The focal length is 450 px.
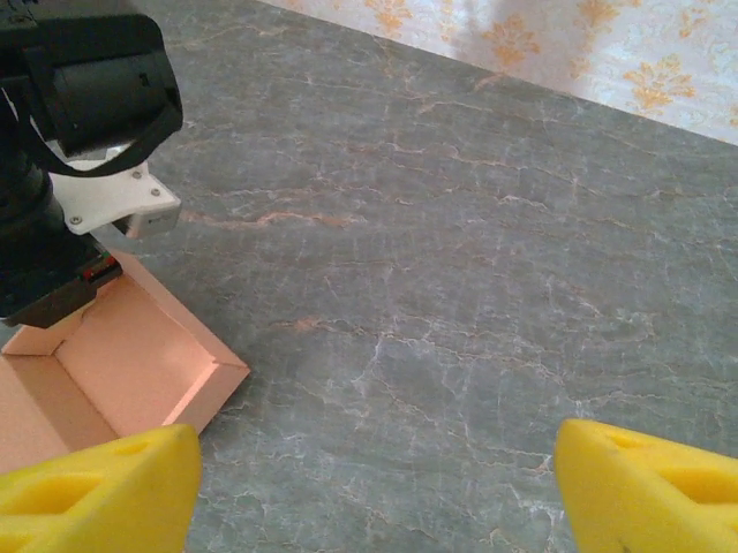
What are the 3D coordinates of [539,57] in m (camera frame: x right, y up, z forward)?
(0.165, 0.216, 0.447)

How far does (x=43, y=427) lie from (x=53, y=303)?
0.10m

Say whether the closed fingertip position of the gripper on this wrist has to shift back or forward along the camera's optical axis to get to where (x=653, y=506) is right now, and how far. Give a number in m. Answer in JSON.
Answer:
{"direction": "back", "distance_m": 0.030}

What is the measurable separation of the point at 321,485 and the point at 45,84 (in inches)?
10.54

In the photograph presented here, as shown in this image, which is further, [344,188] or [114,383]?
[344,188]

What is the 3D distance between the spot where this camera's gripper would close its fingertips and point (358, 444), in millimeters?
229

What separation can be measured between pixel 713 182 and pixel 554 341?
21.7cm

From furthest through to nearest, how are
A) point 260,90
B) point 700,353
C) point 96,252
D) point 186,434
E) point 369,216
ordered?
point 260,90 > point 369,216 > point 700,353 > point 96,252 > point 186,434

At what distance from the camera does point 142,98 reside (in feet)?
0.72

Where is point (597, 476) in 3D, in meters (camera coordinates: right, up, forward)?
(0.039, -0.035, 0.078)

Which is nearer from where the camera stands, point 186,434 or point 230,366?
point 186,434

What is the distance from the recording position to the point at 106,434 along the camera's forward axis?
31.5 cm

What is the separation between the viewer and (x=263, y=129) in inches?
18.40

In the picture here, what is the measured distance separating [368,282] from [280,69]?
300 millimetres

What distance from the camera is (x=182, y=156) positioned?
1.504ft

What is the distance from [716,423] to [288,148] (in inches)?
16.32

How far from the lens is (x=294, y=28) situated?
55.3 centimetres

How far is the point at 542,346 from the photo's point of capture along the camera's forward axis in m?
0.33

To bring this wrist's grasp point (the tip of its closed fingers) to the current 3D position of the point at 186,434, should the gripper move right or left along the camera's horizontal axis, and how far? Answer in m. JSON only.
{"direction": "left", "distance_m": 0.037}

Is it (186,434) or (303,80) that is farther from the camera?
(303,80)

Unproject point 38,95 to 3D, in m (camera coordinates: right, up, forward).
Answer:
(-0.149, 0.079, 0.198)

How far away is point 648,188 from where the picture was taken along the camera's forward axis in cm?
39.2

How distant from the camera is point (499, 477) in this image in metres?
0.29

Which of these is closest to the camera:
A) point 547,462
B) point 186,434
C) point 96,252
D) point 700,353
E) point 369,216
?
point 186,434

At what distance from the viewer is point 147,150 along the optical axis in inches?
9.29

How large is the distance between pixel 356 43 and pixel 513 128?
0.725ft

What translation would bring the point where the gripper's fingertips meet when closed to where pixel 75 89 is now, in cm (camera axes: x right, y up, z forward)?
(-13.5, 11.8, 10.9)
